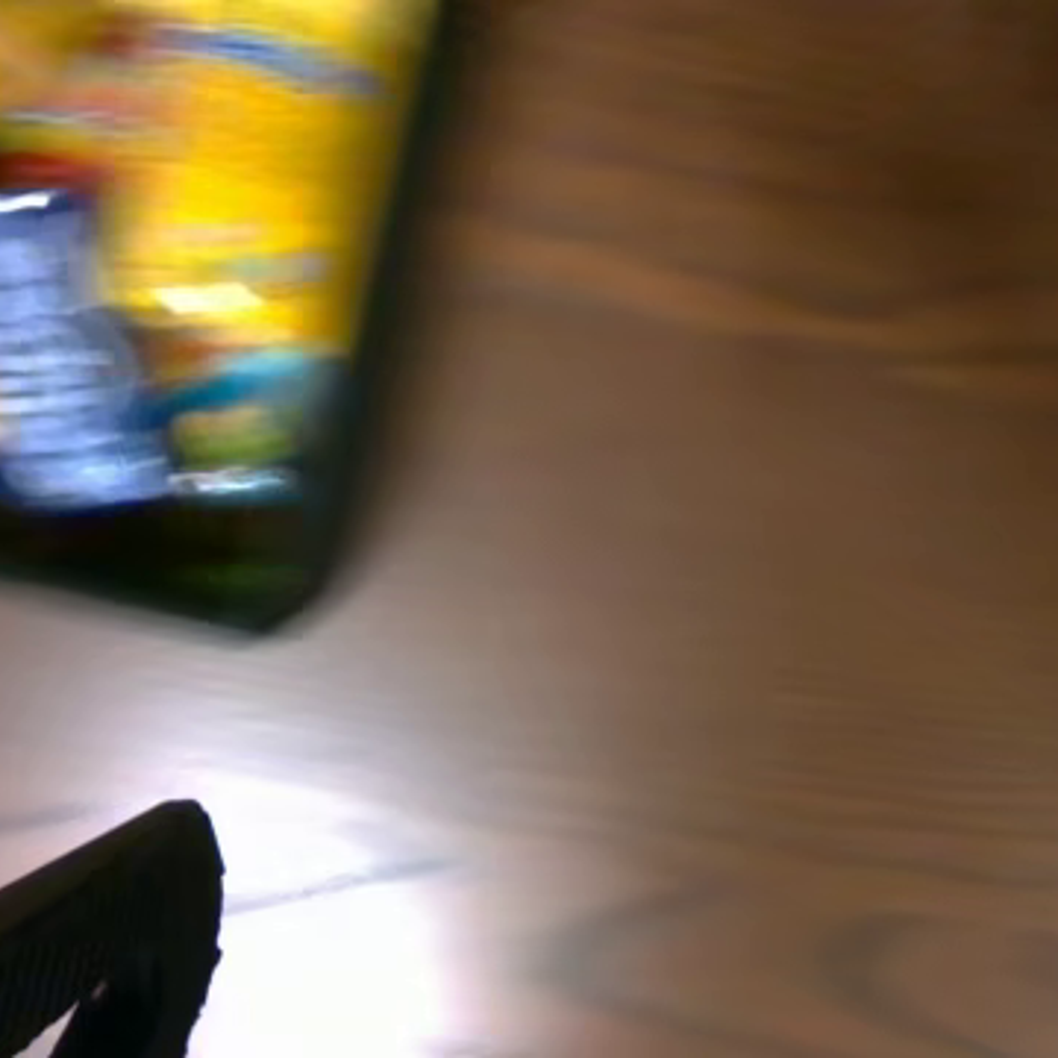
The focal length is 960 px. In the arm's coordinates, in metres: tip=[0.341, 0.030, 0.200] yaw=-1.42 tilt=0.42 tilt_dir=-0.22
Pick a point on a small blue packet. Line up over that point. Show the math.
Small blue packet: pixel (74, 456)
Where the gripper would land: (568, 607)
Offset right in the image ~ -0.127 m
Offset up in the image ~ 0.046 m
Image right, in the arm's axes = (cos(yaw), sin(yaw)) = (cos(-1.42), sin(-1.42)) = (0.150, -0.989)
Image up, in the arm's axes = (-sin(yaw), cos(yaw)) = (0.989, 0.150)
Move = offset right * image right + offset up * image up = -0.127 * (0.150, -0.989) + 0.046 * (0.989, 0.150) = (0.026, 0.133) m
Target = tip + move = (0.341, 0.030) + (0.026, 0.133) = (0.367, 0.163) m
Distance to move = sqrt(0.026**2 + 0.133**2) = 0.136 m
Lined up before the move (within 0.02 m)? 0.136 >= 0.02, so no
